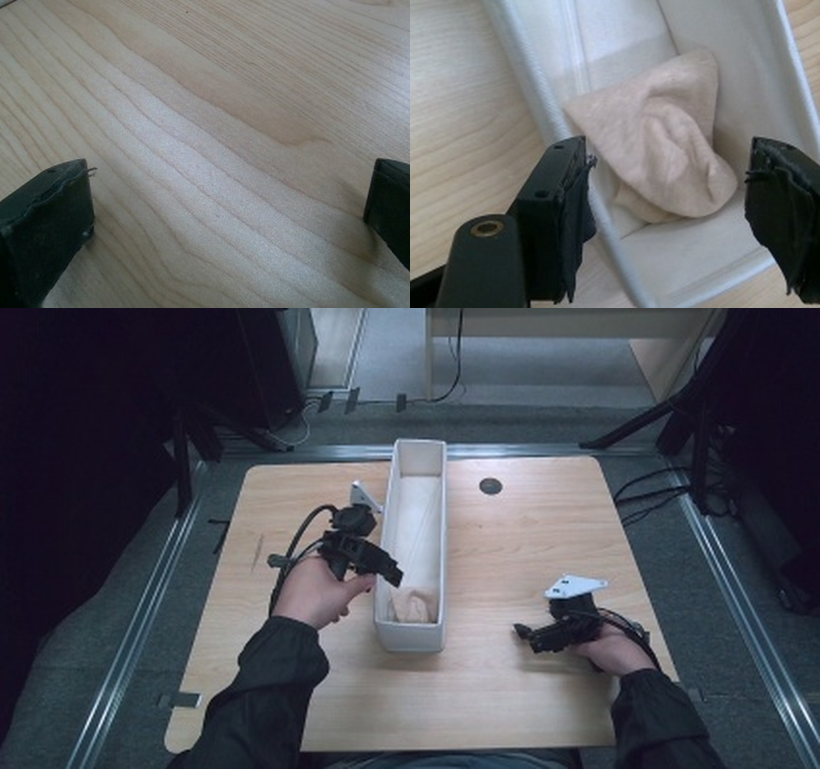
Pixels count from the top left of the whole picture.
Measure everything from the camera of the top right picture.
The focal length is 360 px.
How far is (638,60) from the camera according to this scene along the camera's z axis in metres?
0.232

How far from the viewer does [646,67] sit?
23.3 cm

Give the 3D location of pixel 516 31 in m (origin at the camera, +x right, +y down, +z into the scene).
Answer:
(-0.033, -0.041, 0.124)

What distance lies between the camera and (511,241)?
0.222 feet

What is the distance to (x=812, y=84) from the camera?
28.0 centimetres

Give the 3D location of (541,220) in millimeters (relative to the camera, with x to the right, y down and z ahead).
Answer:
(-15, 14, 75)

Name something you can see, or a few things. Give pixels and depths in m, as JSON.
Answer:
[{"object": "crumpled beige cloth", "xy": [666, 139], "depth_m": 0.198}]

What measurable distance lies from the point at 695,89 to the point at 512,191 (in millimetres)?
122

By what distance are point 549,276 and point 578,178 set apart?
0.024 meters

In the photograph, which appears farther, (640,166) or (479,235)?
(640,166)

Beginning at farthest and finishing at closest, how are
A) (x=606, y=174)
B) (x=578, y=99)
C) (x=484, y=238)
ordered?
(x=606, y=174) > (x=578, y=99) > (x=484, y=238)

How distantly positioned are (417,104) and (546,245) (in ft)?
0.542

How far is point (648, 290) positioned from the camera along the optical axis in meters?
0.141

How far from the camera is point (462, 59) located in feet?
0.689

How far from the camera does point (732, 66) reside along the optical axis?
193mm

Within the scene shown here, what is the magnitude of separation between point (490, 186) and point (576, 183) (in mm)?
143

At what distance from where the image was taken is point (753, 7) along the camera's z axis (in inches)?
6.51

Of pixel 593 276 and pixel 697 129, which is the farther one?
pixel 593 276
